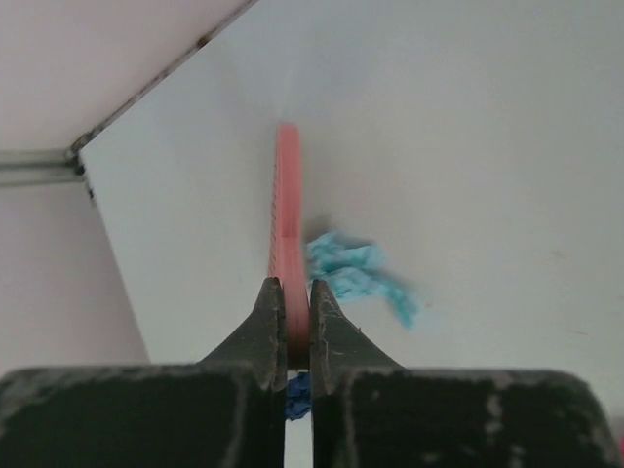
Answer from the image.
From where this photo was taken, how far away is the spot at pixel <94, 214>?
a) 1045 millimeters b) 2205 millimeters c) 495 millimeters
c
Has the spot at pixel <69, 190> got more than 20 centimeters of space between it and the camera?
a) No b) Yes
b
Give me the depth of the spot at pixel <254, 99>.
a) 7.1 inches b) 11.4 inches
b
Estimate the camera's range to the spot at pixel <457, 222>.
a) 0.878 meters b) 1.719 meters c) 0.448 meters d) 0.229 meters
d
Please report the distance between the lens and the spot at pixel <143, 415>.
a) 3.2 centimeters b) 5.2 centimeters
a
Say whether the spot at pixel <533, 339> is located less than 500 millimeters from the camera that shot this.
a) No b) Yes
b
